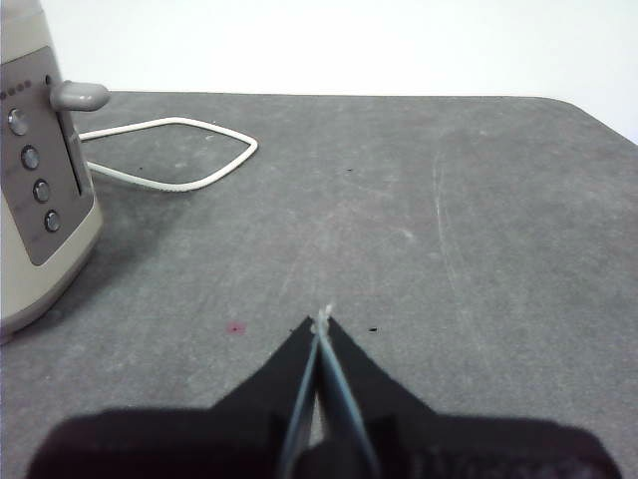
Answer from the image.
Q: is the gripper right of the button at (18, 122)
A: yes
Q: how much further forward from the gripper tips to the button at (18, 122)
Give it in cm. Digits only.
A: 13
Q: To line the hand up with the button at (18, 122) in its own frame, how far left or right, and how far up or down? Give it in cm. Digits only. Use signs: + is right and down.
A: (-16, -4)
